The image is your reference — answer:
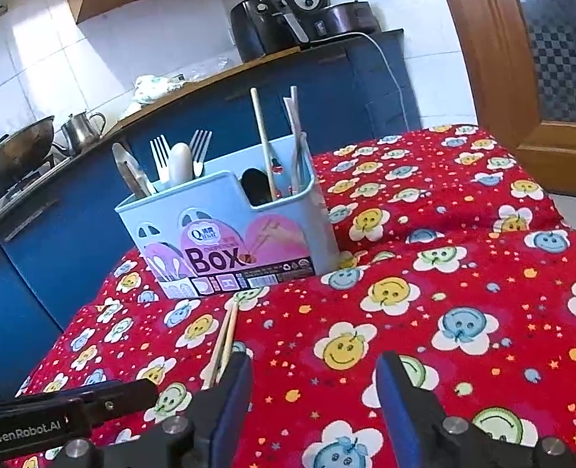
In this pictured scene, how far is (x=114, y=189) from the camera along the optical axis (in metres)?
0.736

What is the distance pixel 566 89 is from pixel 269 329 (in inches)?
55.10

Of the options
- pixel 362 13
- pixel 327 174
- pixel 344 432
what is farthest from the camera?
pixel 362 13

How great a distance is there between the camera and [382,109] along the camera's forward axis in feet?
4.303

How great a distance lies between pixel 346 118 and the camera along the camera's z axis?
3.916 ft

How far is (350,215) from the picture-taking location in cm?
34.6

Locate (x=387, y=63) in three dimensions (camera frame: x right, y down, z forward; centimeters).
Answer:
(40.1, -73.2, 128.9)

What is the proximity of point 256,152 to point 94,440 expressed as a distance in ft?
0.934

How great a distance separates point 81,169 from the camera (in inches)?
26.66

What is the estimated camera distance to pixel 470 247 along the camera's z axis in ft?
0.751

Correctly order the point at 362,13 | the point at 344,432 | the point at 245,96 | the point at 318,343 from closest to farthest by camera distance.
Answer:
1. the point at 344,432
2. the point at 318,343
3. the point at 245,96
4. the point at 362,13

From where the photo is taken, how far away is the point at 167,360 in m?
0.260

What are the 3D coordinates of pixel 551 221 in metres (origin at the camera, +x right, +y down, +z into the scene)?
(0.236, -0.019, 0.246)

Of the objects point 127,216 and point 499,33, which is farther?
point 499,33

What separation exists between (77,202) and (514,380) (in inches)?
32.41

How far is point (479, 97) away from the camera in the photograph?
119.5cm

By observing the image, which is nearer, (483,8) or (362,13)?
(483,8)

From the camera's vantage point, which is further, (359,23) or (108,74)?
(359,23)

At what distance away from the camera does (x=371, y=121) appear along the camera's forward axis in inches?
50.37

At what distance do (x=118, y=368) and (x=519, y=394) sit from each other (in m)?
0.314

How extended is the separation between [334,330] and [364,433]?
0.080m

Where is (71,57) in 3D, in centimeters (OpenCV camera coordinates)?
(-81.8, -68.7, 98.5)

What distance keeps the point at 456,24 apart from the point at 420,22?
181 millimetres
